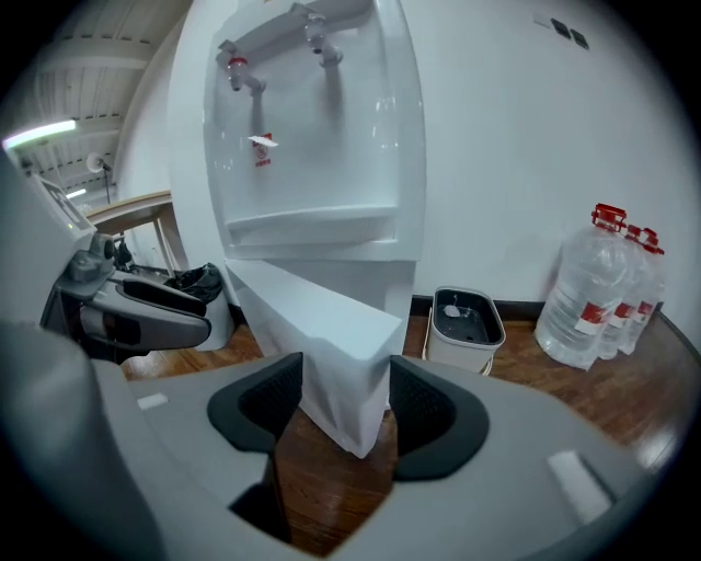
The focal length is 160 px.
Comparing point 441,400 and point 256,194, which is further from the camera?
point 256,194

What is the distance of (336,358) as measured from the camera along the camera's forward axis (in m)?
0.093

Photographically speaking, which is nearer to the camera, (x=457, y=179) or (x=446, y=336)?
(x=446, y=336)

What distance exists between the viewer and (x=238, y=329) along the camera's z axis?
23.27 inches

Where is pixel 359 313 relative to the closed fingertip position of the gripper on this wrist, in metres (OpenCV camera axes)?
(0.014, -0.026, 0.001)

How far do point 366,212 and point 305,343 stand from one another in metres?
0.119

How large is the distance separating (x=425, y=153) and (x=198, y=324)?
248 millimetres

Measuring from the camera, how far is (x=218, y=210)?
0.200m

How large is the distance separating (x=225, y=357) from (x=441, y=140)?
987 mm

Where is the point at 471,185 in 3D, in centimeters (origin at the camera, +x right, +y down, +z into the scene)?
(35.7, -25.6, 37.9)

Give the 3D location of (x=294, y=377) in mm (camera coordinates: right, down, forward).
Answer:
(-35, 66, 91)

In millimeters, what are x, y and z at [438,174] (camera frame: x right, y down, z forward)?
(253, -279, 389)

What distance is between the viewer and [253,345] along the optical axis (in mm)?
520

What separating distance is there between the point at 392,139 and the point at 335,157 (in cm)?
6.6

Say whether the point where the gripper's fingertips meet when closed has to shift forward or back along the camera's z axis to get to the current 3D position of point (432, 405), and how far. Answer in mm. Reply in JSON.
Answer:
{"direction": "back", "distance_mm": 49}

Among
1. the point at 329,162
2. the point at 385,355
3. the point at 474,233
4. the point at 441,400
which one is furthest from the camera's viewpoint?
the point at 474,233

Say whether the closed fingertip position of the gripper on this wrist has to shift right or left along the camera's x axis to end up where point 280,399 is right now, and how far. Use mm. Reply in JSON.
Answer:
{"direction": "left", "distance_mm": 32}

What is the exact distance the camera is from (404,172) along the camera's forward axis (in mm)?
130

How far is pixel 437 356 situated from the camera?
1.065 feet

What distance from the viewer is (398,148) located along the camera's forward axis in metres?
0.123

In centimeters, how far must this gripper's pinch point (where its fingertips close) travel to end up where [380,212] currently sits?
12.1

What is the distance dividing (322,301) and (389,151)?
0.147 m

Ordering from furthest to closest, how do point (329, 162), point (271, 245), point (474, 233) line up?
point (474, 233), point (271, 245), point (329, 162)

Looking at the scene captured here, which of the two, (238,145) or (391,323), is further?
(238,145)

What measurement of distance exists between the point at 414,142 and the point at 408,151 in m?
0.010

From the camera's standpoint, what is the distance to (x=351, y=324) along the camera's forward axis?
10.1cm

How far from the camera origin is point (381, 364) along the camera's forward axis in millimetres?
95
